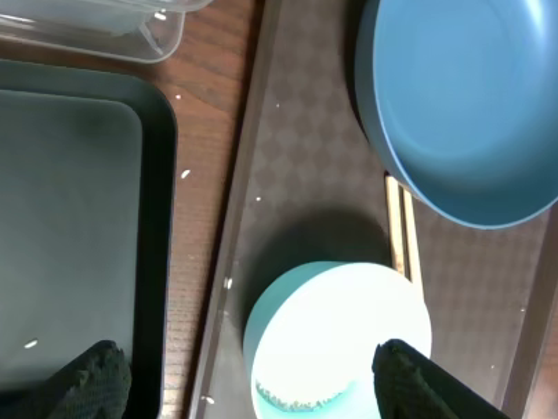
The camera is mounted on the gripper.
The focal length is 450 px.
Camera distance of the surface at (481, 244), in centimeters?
around 36.0 centimeters
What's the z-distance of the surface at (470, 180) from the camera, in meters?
around 0.327 meters
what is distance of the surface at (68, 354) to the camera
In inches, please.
around 9.4 inches
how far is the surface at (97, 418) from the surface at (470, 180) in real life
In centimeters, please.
around 30.3 centimeters
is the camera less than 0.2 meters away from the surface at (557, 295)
no
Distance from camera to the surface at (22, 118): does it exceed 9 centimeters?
yes
